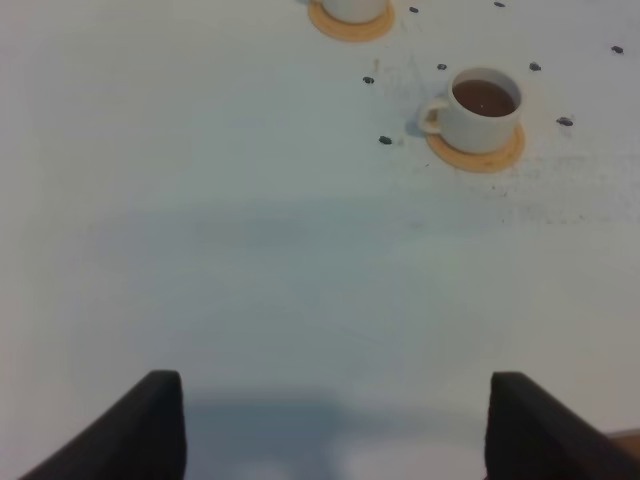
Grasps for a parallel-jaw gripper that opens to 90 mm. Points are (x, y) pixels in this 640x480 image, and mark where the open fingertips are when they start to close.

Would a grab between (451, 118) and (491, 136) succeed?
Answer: No

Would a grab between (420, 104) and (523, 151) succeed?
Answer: Yes

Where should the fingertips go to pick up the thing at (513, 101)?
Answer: [[408, 115], [520, 131]]

